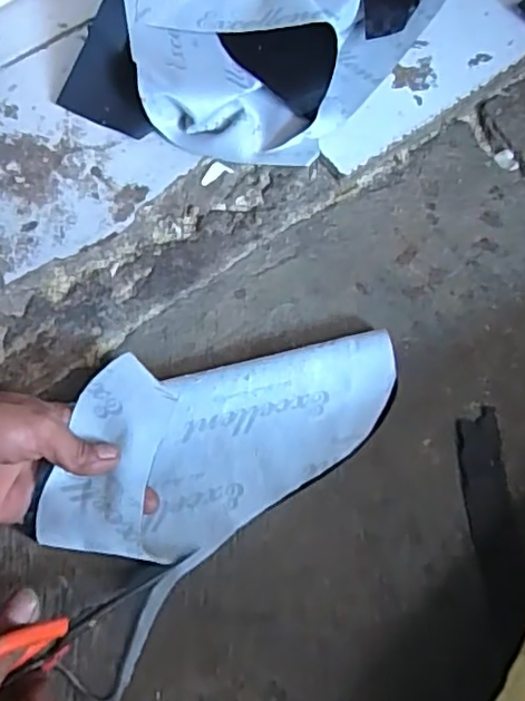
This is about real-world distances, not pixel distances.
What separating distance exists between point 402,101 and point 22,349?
0.412 m

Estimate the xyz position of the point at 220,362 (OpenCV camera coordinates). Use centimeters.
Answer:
(-3.5, 0.6, 55.4)

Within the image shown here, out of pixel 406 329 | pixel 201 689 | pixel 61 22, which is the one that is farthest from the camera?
pixel 61 22

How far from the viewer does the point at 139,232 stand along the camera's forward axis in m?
0.581

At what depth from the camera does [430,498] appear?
1.757 feet

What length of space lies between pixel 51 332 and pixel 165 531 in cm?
18.1

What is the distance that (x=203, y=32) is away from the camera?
1.909 ft

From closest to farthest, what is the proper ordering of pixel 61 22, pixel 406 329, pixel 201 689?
1. pixel 201 689
2. pixel 406 329
3. pixel 61 22

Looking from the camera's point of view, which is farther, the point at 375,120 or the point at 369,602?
the point at 375,120

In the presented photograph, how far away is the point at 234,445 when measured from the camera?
1.764 ft

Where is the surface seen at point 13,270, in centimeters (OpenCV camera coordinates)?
(-21.0, -7.0, 55.8)

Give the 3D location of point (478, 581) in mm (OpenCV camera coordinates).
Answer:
(151, 156, 518)

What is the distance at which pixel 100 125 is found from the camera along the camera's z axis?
59.6 centimetres

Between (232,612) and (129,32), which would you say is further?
(129,32)

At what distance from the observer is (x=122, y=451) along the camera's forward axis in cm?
48.3

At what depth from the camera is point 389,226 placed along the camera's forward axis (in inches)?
23.62

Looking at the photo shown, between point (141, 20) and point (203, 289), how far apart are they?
256mm

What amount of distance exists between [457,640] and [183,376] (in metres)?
0.261

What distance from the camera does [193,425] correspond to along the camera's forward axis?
1.755 feet

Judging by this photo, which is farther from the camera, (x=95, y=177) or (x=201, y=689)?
(x=95, y=177)

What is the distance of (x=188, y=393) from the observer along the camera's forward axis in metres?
0.533

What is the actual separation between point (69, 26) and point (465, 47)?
397 millimetres

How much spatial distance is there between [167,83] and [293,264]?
19.6 centimetres
